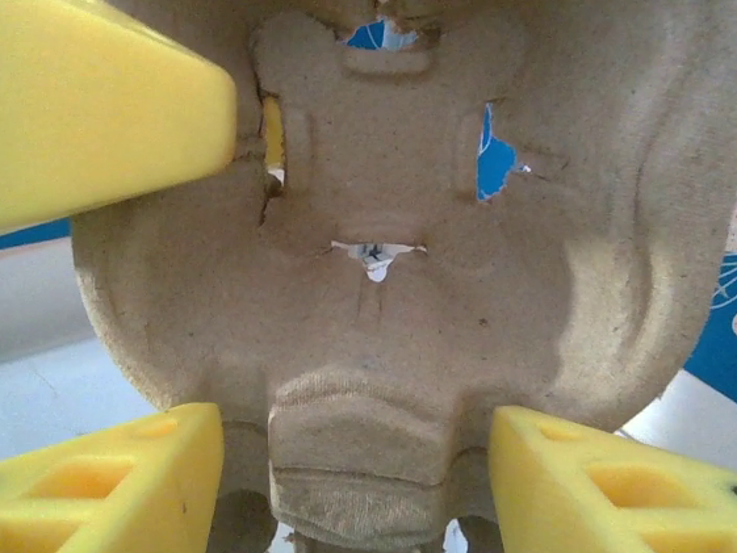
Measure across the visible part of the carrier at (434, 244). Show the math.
Real size ≈ 9.7 cm
Opposite edges: (72, 244), (724, 244)
Size in the image = 724 − 72 = 652 px
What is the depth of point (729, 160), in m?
0.07
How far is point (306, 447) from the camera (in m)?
0.09
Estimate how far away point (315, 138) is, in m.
0.11
